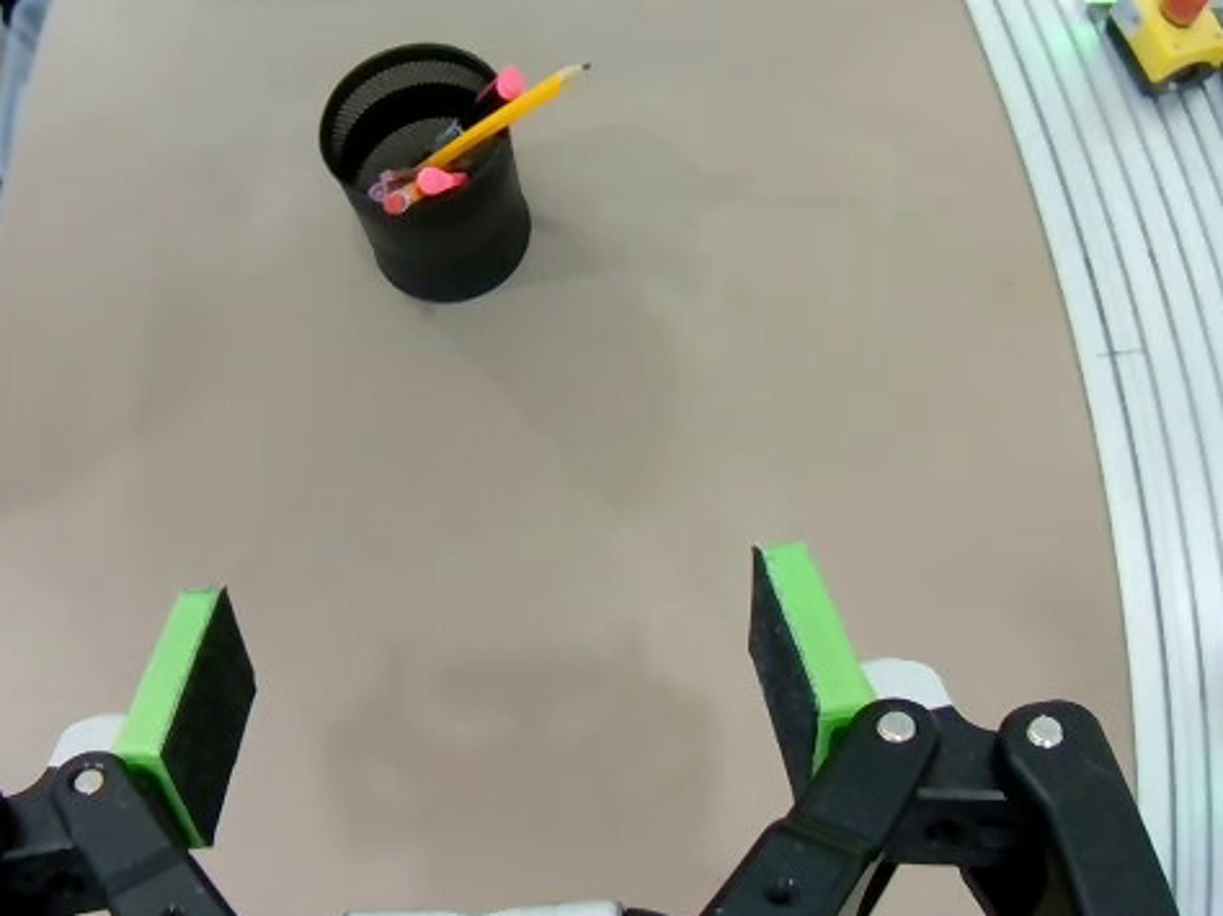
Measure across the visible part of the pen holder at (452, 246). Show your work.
Actual span ≈ 12.4 cm
Edge pixels: (392, 49), (454, 299)
Span in pixels = √((454 - 392)² + (299 - 49)²) = 258 px
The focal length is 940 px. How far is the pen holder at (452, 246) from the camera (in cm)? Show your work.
Distance = focal length × actual span / span in pixels = 940 × 12.4 / 258 = 45.2 cm
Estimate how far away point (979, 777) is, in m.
0.09
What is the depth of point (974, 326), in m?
0.42
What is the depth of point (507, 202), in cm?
41.5
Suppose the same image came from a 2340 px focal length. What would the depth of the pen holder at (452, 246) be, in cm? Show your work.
Distance = focal length × actual span / span in pixels = 2340 × 12.4 / 258 = 112.5 cm
